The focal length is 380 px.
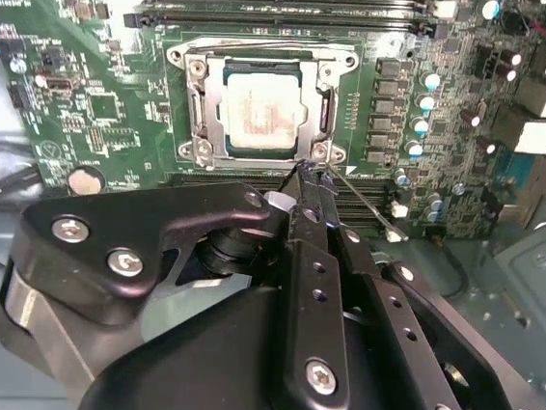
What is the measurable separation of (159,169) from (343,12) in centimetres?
14.1

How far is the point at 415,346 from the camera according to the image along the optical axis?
0.257 ft

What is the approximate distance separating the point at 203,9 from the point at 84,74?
0.077 metres

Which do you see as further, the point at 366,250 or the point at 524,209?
the point at 524,209

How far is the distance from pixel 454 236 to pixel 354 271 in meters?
0.197

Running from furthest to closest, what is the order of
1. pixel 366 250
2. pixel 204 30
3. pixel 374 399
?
1. pixel 204 30
2. pixel 366 250
3. pixel 374 399

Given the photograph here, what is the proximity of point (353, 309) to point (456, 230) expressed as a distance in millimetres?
202

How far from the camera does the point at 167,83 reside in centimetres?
21.6

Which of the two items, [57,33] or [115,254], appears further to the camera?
[57,33]

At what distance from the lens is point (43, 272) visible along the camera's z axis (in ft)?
0.216

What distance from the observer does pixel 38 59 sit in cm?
21.0

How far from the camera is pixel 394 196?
9.36 inches

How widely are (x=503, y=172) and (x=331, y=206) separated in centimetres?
16.0

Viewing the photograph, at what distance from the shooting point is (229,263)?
0.353ft

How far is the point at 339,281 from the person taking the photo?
9.1 cm

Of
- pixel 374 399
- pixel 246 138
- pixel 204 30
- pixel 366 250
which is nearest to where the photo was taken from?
pixel 374 399

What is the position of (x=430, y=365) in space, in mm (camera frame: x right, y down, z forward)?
(32, 32, 75)

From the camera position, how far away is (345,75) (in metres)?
0.211

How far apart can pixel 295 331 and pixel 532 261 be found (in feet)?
0.605

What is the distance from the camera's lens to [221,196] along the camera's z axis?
0.343 feet

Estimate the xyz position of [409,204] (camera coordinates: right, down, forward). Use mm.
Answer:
(85, -1, 238)

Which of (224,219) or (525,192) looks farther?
(525,192)

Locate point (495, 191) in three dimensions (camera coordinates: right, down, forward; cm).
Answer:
(14.2, -0.9, 23.9)
